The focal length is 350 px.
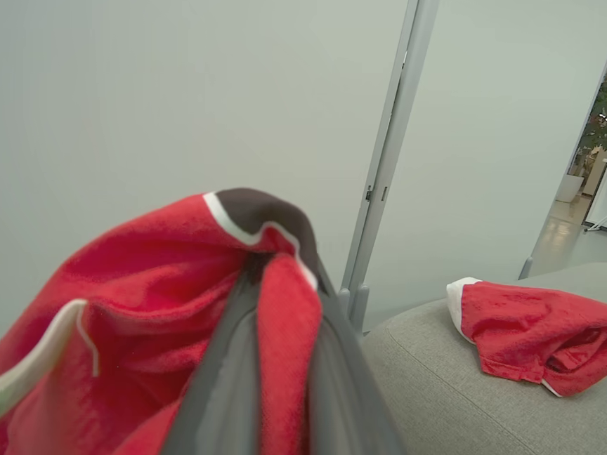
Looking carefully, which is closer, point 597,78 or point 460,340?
point 460,340

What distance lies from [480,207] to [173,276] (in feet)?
3.749

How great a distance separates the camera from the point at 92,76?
40.2 centimetres

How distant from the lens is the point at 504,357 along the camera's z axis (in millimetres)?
456

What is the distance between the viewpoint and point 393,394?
49.7 centimetres

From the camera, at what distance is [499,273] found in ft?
4.395

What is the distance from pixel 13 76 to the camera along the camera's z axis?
0.354m

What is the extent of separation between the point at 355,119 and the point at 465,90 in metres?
0.339

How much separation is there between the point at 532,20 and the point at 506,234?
668mm

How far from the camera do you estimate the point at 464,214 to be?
1.045 meters

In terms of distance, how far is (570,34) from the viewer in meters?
1.021

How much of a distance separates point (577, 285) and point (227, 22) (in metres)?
0.902

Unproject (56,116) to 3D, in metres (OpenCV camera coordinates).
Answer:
(-0.308, -0.140, 0.395)

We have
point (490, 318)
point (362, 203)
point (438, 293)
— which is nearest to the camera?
point (490, 318)

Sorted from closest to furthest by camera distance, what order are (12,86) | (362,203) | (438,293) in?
(12,86), (362,203), (438,293)

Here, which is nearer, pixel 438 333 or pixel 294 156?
pixel 438 333

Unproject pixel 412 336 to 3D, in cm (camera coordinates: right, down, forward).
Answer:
(16.5, 16.6, 53.8)

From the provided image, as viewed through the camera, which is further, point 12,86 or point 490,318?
point 490,318

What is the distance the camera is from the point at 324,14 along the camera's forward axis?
1.851 feet

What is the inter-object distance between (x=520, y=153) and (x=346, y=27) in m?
0.785

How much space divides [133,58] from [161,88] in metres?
0.050

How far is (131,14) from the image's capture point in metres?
0.400

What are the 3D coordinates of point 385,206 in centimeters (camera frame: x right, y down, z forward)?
(19.3, -5.1, 83.0)
